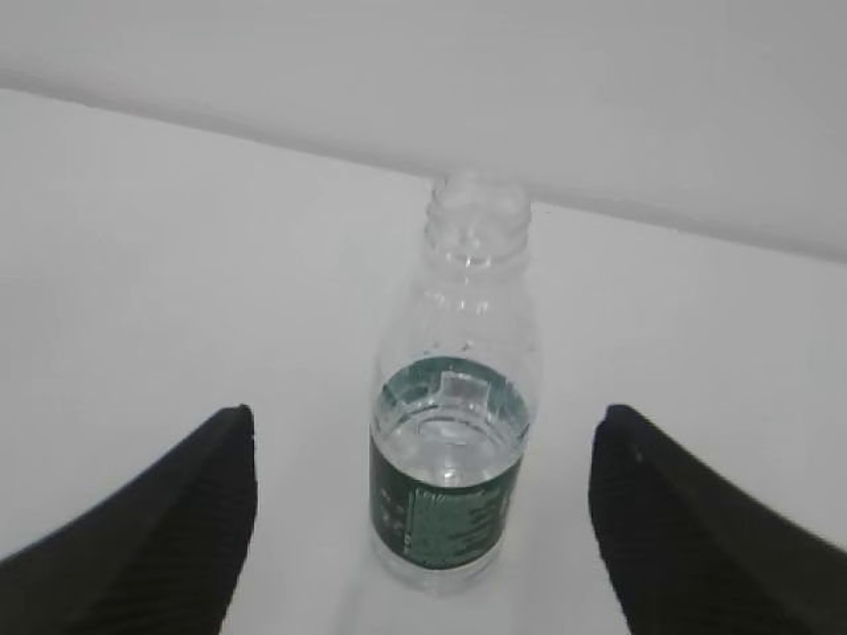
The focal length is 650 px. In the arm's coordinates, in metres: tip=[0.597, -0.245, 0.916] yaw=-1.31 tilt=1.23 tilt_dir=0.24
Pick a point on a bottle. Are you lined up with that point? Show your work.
Bottle: pixel (457, 377)
Spot straight below the gripper: below the picture
Gap right in the picture ≈ 0.019 m
Gap up in the picture ≈ 0.070 m
Picture right, in the arm's axes = (cos(yaw), sin(yaw)) = (cos(-1.31), sin(-1.31)) = (0.258, -0.966)
Picture up, in the arm's axes = (-sin(yaw), cos(yaw)) = (0.966, 0.258)
Move = gap right * picture right + gap up * picture up = 0.019 * (0.258, -0.966) + 0.070 * (0.966, 0.258) = (0.073, 0.000) m
New position = tip + move = (0.597, -0.245) + (0.073, 0.000) = (0.670, -0.245) m
Length of the move = sqrt(0.073^2 + 0.000^2) = 0.073 m
Lined up (within 0.02 m)? 0.073 >= 0.02, so no
